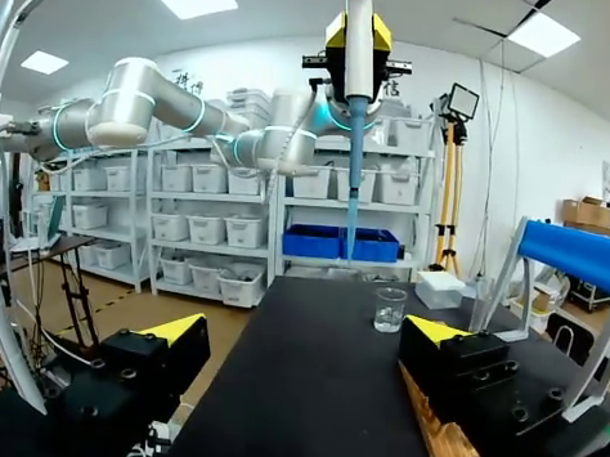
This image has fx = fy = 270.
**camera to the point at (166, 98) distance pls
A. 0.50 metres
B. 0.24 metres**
A

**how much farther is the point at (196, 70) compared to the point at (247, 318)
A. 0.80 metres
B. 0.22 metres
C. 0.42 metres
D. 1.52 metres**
C

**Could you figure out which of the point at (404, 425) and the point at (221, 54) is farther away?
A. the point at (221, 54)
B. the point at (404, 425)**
A

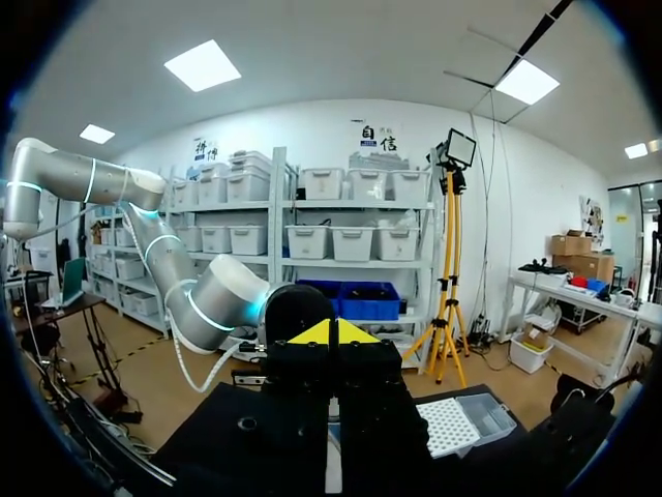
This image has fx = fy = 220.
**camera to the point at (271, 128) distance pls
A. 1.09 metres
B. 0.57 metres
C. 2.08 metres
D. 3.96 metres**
C

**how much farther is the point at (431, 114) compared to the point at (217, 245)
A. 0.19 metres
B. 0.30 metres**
B

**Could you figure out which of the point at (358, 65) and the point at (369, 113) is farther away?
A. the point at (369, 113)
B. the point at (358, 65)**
A

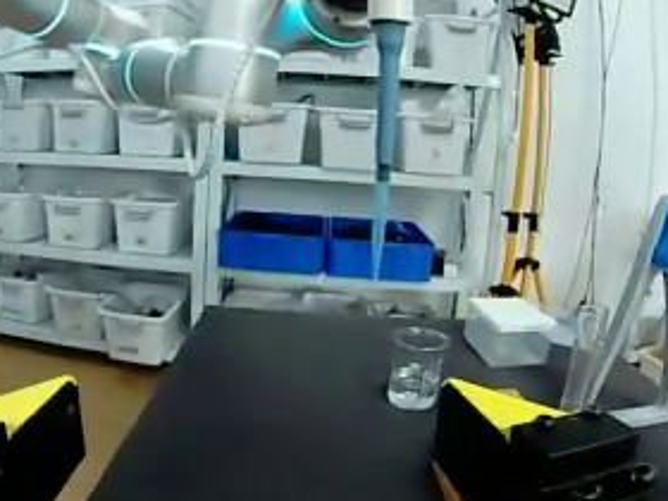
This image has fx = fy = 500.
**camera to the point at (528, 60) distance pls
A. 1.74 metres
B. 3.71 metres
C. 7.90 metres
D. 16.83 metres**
A

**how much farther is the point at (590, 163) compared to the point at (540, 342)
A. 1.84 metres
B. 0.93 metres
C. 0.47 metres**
A

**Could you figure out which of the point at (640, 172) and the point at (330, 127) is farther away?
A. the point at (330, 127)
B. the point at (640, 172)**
B

